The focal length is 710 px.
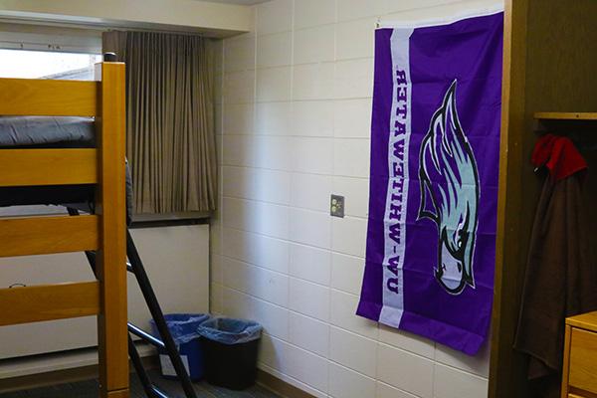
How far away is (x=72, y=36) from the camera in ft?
14.6

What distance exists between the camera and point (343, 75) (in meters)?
3.72

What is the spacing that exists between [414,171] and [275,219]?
4.16ft

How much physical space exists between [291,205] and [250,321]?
0.89 metres

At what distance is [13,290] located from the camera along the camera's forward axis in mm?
2055

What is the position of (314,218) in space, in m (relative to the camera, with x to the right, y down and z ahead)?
(0.09, 0.11, 3.99)

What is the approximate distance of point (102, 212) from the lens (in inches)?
83.1

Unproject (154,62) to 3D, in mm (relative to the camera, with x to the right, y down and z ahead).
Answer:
(-915, -871, 4539)

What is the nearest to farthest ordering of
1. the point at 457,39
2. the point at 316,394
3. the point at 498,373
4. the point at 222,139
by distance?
the point at 498,373 < the point at 457,39 < the point at 316,394 < the point at 222,139

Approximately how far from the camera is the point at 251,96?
14.8 ft

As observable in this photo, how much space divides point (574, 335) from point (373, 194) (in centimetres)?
152

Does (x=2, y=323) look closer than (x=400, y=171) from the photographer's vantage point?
Yes

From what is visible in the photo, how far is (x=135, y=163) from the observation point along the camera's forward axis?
179 inches

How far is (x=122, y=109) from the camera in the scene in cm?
210

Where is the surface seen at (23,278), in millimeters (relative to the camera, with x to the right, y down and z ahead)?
(-1654, 475, 4285)

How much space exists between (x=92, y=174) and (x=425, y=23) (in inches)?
69.3

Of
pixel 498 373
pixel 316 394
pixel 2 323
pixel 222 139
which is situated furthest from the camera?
pixel 222 139

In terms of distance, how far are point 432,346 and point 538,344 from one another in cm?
94

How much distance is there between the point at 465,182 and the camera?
3045 mm

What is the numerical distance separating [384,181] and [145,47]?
194 cm

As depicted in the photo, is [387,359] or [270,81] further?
[270,81]

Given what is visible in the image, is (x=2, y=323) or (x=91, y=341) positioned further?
(x=91, y=341)

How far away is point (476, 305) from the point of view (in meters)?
3.03
